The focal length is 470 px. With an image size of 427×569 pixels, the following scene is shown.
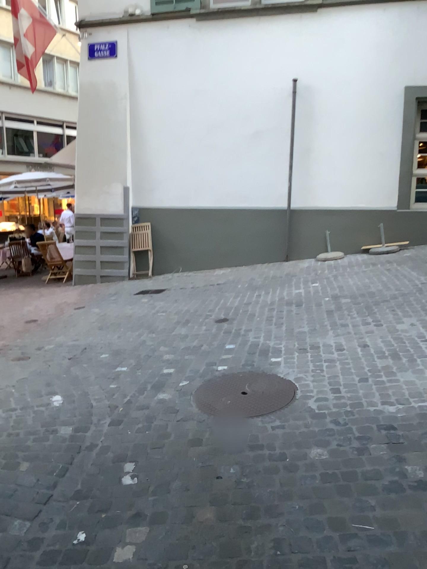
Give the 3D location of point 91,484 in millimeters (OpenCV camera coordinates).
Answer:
(-592, 1006, 2309)

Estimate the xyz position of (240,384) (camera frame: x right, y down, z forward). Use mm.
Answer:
(195, 751, 3346)

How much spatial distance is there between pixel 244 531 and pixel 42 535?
0.86 m

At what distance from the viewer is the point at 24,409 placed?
122 inches

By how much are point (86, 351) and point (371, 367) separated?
8.26ft

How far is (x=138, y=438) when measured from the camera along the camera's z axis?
8.91ft

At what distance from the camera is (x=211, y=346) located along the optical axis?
422cm

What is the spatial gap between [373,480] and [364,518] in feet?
0.86

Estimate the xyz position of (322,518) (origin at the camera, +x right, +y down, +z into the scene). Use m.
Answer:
(0.45, 0.98, 1.94)

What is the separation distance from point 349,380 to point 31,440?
2.03 meters

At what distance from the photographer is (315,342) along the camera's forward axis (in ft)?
13.1

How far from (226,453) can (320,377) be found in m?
1.08

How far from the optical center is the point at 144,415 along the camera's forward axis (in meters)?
2.99

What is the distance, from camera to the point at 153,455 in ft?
8.27

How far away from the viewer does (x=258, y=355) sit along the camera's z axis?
3867 millimetres

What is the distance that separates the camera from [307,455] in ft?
7.83

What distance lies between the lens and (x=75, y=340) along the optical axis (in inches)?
189

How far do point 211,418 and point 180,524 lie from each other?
0.93 m
